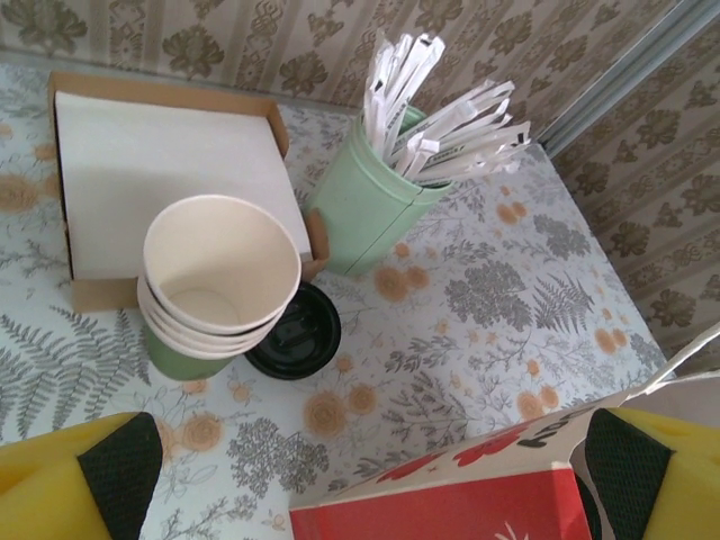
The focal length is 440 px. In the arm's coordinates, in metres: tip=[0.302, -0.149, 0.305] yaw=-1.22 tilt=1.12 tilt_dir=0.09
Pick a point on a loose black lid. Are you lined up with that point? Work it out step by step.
Loose black lid: pixel (295, 332)
Going straight down, the gripper lands at: (183, 530)
Error right in the picture: about 0.062 m
Error up in the picture: about 0.157 m
Picture right, in the arm's axes = (cos(yaw), sin(yaw)) = (cos(-1.22), sin(-1.22)) = (0.344, -0.939)
Picture up, in the arm's axes = (-sin(yaw), cos(yaw)) = (0.939, 0.344)
Move = error right * picture right + error up * picture up = 0.062 * (0.344, -0.939) + 0.157 * (0.939, 0.344) = (0.169, -0.004) m
New position = tip + move = (0.302, -0.149) + (0.169, -0.004) = (0.471, -0.153) m
Length of the move = sqrt(0.169^2 + (-0.004)^2) = 0.169 m
Lined up (within 0.02 m)? 0.169 >= 0.02, so no
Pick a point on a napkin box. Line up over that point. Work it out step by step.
Napkin box: pixel (169, 146)
Going straight down, the gripper lands at: (183, 530)
Error right in the picture: about -0.086 m
Error up in the picture: about 0.308 m
Picture right, in the arm's axes = (cos(yaw), sin(yaw)) = (cos(-1.22), sin(-1.22)) = (0.344, -0.939)
Picture up, in the arm's axes = (-sin(yaw), cos(yaw)) = (0.939, 0.344)
Move = error right * picture right + error up * picture up = -0.086 * (0.344, -0.939) + 0.308 * (0.939, 0.344) = (0.260, 0.187) m
New position = tip + move = (0.302, -0.149) + (0.260, 0.187) = (0.562, 0.038) m
Length of the move = sqrt(0.260^2 + 0.187^2) = 0.320 m
Already lined up (within 0.02 m)? 0.320 >= 0.02, so no
